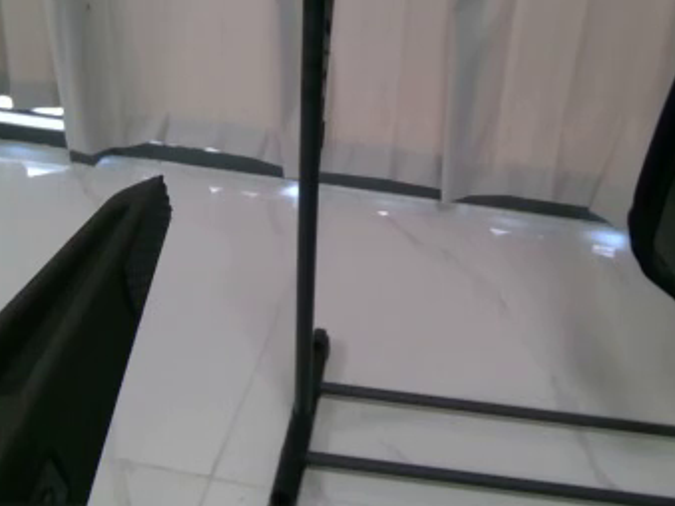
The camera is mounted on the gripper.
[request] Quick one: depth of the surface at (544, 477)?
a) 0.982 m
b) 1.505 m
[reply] a) 0.982 m
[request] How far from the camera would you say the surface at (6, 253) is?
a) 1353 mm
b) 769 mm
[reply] a) 1353 mm
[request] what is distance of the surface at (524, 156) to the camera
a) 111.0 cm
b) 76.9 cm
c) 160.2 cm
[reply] c) 160.2 cm
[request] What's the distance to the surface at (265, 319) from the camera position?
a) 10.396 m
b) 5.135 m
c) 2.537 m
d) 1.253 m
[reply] d) 1.253 m
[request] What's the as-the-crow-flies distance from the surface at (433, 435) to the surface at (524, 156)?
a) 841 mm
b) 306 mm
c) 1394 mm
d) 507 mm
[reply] a) 841 mm
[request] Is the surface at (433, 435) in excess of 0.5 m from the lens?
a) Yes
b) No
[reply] a) Yes
